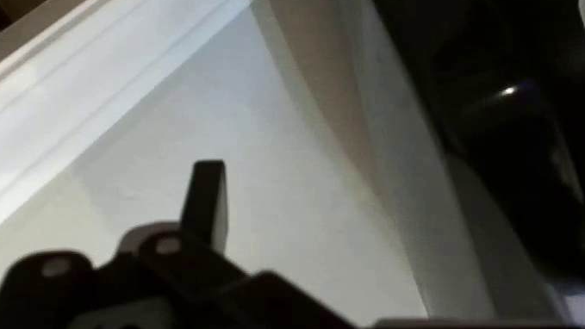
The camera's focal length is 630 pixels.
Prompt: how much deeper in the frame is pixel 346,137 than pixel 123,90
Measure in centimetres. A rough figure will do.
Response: About 15 cm

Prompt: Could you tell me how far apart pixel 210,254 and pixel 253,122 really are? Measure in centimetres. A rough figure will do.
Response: About 32 cm

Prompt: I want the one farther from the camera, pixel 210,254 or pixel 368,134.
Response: Pixel 368,134

